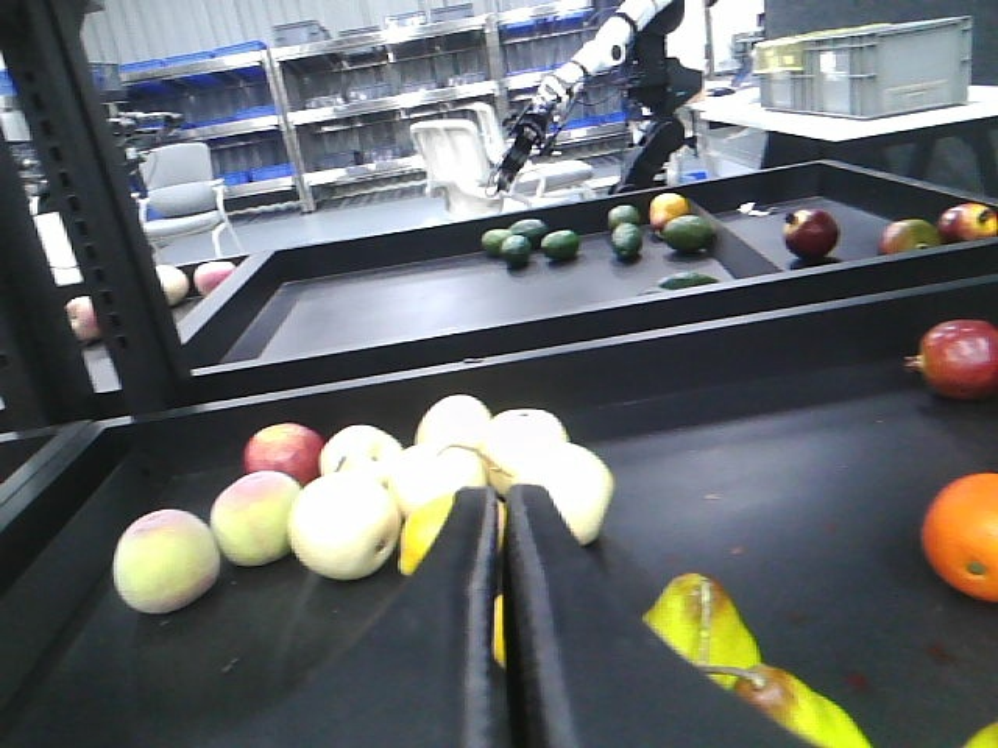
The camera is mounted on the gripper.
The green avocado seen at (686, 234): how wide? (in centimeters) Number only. 7.6
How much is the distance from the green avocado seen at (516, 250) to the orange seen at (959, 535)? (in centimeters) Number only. 104.0
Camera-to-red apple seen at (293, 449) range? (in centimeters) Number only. 73.3
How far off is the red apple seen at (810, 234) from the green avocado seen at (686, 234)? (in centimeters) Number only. 21.9
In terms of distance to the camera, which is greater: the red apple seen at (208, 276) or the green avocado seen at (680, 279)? red apple
